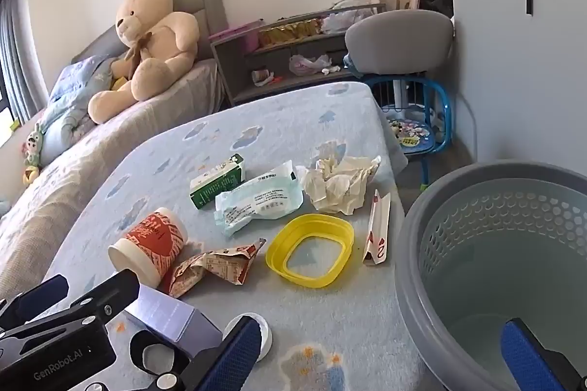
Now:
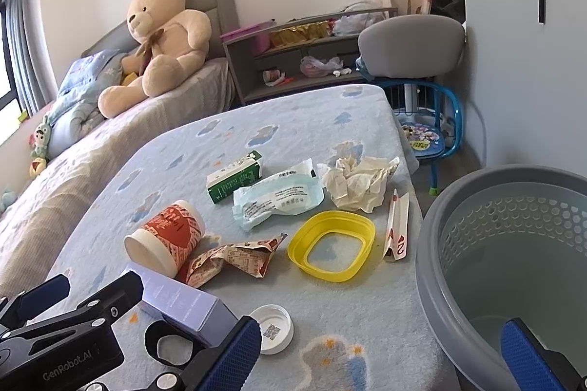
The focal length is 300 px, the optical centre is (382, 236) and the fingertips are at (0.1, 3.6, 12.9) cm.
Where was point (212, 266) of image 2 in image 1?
[192, 274]
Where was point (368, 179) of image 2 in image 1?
[348, 180]
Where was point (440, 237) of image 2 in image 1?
[421, 239]
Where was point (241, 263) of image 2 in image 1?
[220, 271]
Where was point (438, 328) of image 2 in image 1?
[417, 336]
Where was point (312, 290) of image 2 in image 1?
[291, 297]
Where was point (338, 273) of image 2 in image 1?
[317, 279]
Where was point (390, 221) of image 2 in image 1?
[370, 223]
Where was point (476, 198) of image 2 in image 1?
[461, 197]
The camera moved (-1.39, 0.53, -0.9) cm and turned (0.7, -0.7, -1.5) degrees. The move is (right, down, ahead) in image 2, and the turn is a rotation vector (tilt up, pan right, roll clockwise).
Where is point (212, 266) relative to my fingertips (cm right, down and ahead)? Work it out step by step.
In image 1: (192, 274)
Lens distortion: too large to triangulate
Depth ≈ 24.9 cm
Right of the camera ≈ -16.0 cm
Down from the camera ≈ 2.8 cm
From the fingertips = (right, down, depth) − fingertips = (-16.0, 2.8, 24.9) − (0.1, 3.6, 12.9) = (-16.1, -0.8, 12.0) cm
Between the fingers? no
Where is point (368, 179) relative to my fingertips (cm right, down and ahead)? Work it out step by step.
In image 1: (348, 180)
Lens distortion: small
Without the rotation = (348, 180) rotated by (-0.7, 0.7, 1.5) degrees = (353, 183)
Parallax in x = 353 − 368 = -15 px
Pixels from centre = 353 − 382 = -29 px
Depth = (focal length × move right − pixels from centre × move ahead) ÷ parallax = (300 × (-1.39) − (-29) × (-0.9)) ÷ (-15) = (-417 − 26.1) ÷ (-15) = -443.1 ÷ (-15) = 29.5 cm
Right of the camera = (x − centre x) × depth ÷ focal length = (368 − 382) × 29.5 ÷ 300 = -1.4 cm
Down from the camera = (y − centre y) × depth ÷ focal length = (179 − 236) × 29.5 ÷ 300 = -5.6 cm
From the fingertips = (right, down, depth) − fingertips = (-1.4, -5.6, 29.5) − (0.1, 3.6, 12.9) = (-1.5, -9.2, 16.6) cm
Between the fingers? no
